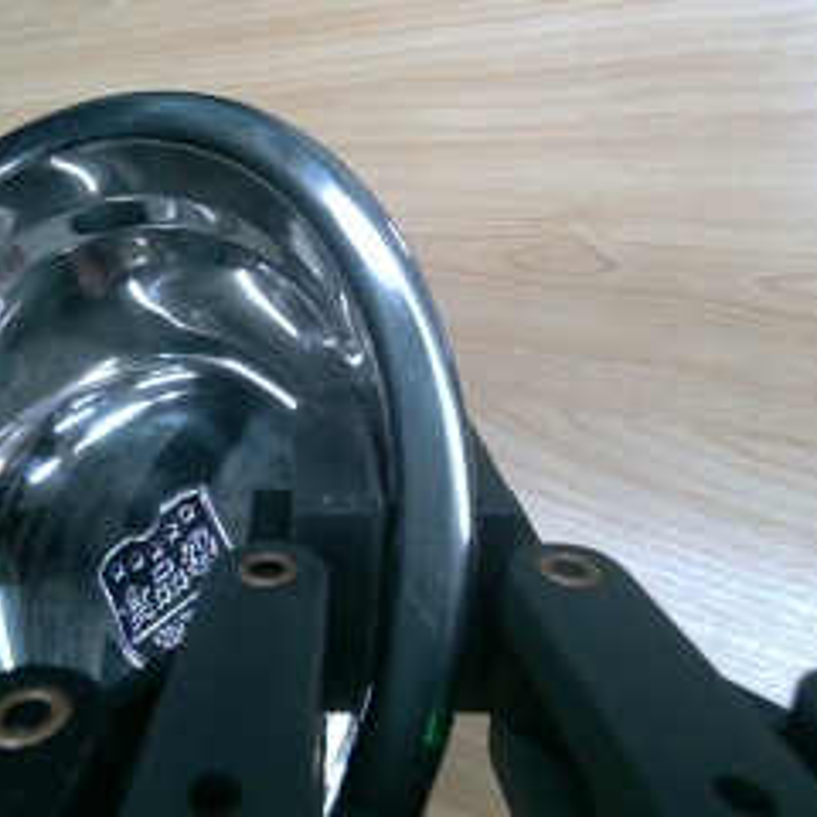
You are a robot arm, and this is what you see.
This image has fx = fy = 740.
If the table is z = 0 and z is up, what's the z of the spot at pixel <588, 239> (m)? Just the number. 0.00
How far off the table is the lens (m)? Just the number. 0.18
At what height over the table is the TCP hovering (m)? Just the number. 0.09
